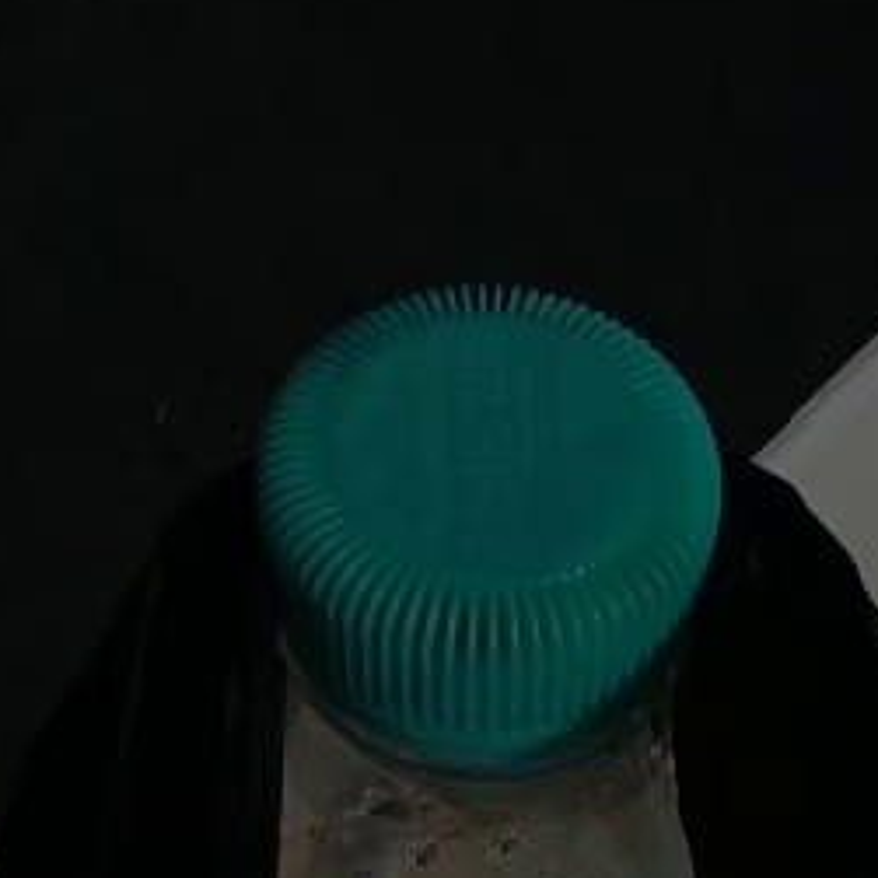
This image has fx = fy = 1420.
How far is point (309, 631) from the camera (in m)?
0.082
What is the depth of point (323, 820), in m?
0.099
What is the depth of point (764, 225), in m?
0.620
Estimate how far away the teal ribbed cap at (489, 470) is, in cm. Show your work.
True span ≈ 2.9 cm
Opposite edges: (489, 288), (489, 767)
Apparent span = 767 − 288 = 479 px
Distance from the camera = focal length × true span / apparent span = 1420 × 2.9 / 479 = 8.6 cm
